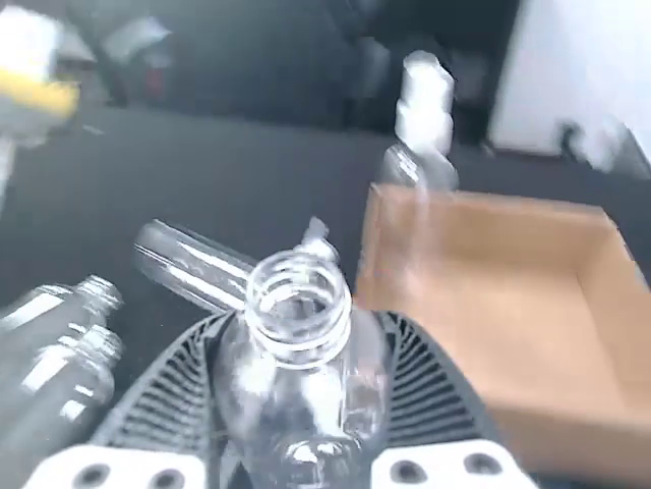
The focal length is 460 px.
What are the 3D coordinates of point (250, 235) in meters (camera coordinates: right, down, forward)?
(-0.051, -0.002, 0.338)

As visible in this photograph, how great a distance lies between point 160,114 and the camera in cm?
45.8

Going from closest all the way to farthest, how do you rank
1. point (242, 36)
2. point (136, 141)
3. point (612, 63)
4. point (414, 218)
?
point (414, 218) → point (136, 141) → point (242, 36) → point (612, 63)

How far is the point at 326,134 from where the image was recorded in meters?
0.427

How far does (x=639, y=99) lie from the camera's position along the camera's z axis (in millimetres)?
1156

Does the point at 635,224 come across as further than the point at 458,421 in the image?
Yes

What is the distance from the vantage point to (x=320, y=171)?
0.390 meters

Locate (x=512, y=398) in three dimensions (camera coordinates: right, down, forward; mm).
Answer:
(83, 69, 201)

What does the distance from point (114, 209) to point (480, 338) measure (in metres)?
0.281

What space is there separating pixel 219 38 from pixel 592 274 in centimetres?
70.2

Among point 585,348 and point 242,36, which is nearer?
point 585,348

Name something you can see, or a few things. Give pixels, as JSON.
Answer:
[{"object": "open-necked bottle", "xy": [296, 295]}]

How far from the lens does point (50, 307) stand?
0.845 ft

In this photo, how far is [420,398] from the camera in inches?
3.69

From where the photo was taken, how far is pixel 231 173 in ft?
1.280

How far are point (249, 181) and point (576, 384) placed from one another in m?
0.268

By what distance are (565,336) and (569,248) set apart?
61 mm

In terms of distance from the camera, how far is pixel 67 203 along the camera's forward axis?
36.6 cm
